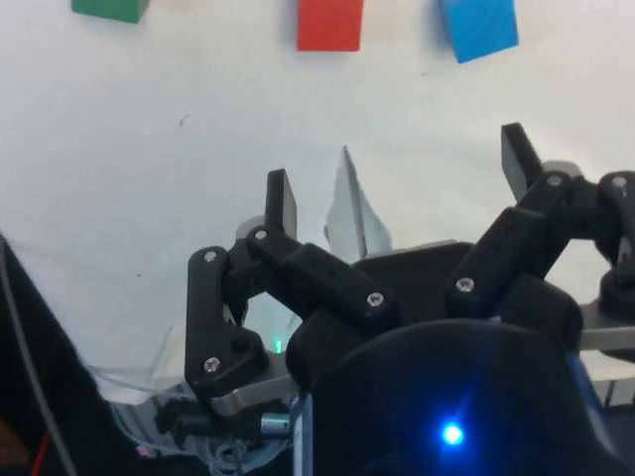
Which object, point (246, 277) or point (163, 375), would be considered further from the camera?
point (163, 375)

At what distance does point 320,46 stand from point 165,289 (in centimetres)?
36.4

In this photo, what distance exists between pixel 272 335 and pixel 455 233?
0.26 meters

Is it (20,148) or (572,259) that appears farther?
(572,259)

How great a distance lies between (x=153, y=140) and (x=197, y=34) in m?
0.12

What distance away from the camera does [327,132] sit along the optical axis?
57.7cm

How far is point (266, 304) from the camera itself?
0.73 metres

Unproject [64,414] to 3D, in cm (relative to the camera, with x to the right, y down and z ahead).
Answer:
(-45.3, 29.5, 108.5)

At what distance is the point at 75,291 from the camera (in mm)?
711

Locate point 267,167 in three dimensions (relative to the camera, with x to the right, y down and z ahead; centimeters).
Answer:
(-5.2, -8.2, 60.2)

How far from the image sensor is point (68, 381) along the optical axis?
1120 mm

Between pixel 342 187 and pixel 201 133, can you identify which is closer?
pixel 201 133

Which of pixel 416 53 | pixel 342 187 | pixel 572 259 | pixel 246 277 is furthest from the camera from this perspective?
pixel 572 259

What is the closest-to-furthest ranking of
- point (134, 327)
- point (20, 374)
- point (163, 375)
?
point (134, 327)
point (163, 375)
point (20, 374)

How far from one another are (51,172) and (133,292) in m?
0.17

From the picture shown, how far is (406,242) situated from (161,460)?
1.954ft

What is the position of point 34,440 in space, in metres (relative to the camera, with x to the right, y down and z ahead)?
(-0.492, 0.332, 1.050)

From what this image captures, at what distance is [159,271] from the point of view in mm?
692

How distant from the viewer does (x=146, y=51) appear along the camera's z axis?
0.52m

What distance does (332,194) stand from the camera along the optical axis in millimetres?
625

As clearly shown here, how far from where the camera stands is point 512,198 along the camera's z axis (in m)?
0.63

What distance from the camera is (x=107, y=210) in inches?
25.00

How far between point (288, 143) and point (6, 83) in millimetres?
256
